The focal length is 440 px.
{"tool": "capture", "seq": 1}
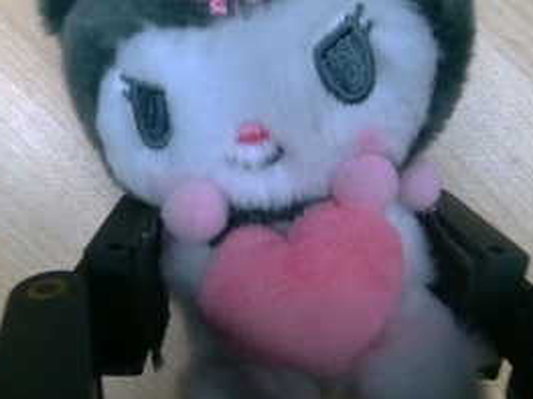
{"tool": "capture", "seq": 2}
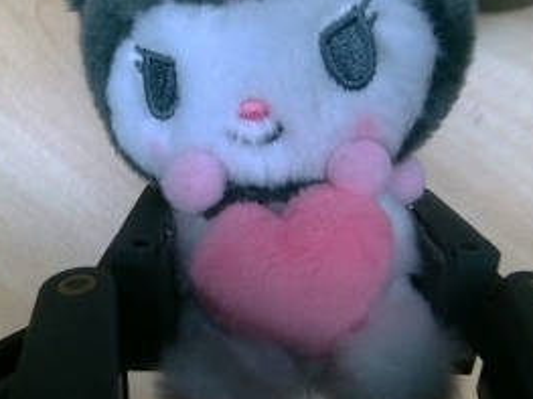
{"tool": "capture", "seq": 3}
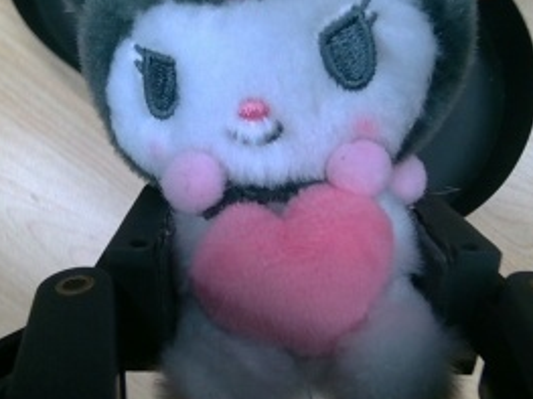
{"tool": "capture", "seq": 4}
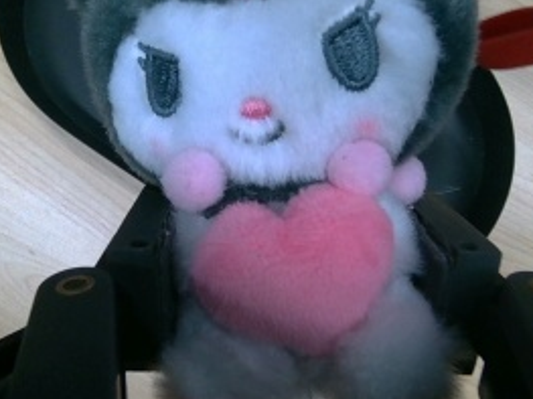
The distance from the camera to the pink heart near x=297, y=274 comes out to 0.072 m.
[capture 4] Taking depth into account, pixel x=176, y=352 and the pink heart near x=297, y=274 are 0.026 m apart.
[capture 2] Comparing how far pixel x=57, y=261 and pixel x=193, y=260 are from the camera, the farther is pixel x=57, y=261.
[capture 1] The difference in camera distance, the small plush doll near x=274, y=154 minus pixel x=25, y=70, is -0.036 m.
